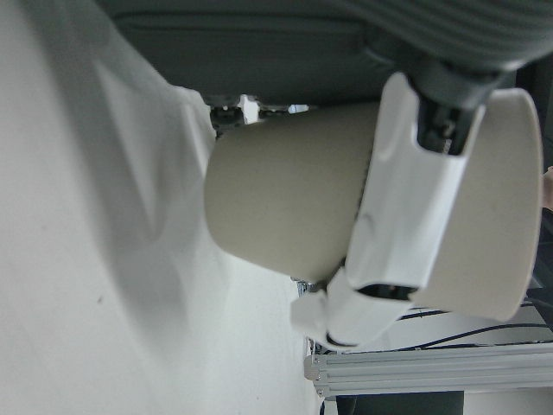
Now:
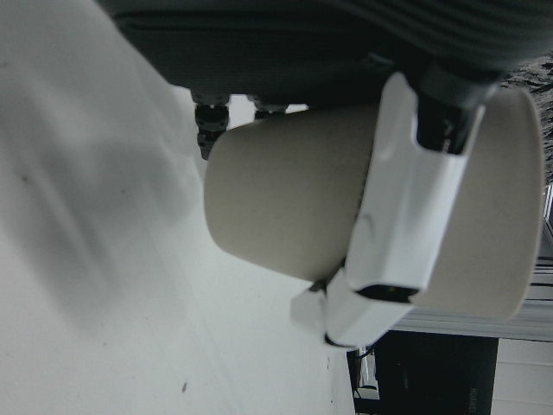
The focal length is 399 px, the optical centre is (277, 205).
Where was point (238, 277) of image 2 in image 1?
[237, 389]
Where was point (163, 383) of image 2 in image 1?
out of view
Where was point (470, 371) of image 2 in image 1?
out of view
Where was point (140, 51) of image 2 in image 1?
on the gripper
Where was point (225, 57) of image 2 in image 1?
on the gripper
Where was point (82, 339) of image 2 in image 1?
out of view
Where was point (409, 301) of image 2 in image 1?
on the gripper
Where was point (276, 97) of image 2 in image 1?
on the gripper
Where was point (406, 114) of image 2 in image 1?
moved
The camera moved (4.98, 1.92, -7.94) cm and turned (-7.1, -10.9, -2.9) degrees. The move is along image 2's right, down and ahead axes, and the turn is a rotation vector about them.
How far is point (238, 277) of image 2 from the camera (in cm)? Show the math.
In image 1: (237, 389)
Lens distortion: small
Corrected for the turn = (237, 389) rotated by (7.1, 10.9, 2.9) degrees = (306, 331)
Disparity in x = 306 - 238 = 68 px
Pixels from centre = 306 - 277 = 29 px
Depth = (focal length * move right - pixels from centre * move ahead) / disparity = (399 * 4.98 - 29 * (-7.94)) / 68 = (1987.02 - (-230.26)) / 68 = 2217.28 / 68 = 32.6 cm
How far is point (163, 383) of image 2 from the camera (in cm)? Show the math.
In image 1: out of view, so can't triangulate
Estimated depth ~ 22.8 cm
